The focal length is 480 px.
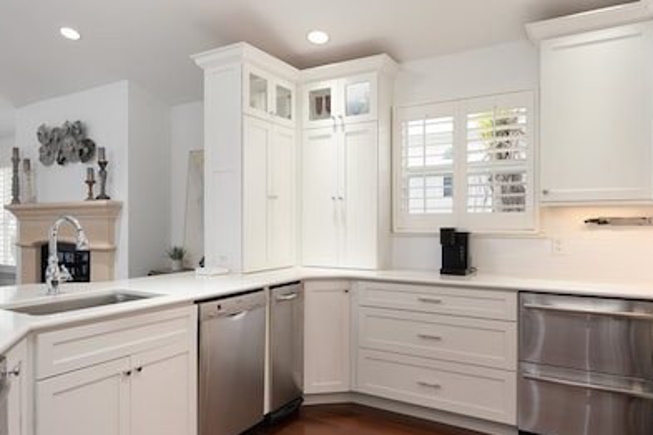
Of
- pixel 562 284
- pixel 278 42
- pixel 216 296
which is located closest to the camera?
pixel 216 296

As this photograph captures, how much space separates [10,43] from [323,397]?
13.6 ft

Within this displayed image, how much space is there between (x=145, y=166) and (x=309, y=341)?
2.77m

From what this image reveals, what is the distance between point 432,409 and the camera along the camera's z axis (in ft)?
10.5

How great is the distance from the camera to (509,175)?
3.53 meters

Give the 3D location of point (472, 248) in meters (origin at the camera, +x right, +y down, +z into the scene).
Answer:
(1.02, 0.23, 3.67)

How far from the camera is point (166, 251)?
5.11 m

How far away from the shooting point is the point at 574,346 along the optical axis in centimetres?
280

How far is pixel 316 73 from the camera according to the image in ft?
12.5

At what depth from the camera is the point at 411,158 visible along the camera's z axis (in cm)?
384

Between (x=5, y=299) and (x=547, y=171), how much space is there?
3.04 m

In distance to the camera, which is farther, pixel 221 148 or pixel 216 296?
pixel 221 148

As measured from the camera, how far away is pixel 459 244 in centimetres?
349

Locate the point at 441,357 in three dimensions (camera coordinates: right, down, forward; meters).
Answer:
(0.69, 0.87, 3.11)

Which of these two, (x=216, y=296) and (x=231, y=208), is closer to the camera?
(x=216, y=296)

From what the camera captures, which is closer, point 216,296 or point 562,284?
point 216,296

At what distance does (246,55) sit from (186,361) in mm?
2090

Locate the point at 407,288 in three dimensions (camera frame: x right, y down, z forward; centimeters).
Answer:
(50, 46, 321)

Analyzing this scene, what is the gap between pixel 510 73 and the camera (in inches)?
140

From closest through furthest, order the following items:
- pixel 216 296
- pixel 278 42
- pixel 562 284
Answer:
pixel 216 296
pixel 562 284
pixel 278 42

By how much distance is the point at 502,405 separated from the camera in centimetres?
296

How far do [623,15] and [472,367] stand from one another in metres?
2.13

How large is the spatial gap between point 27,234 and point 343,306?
428cm
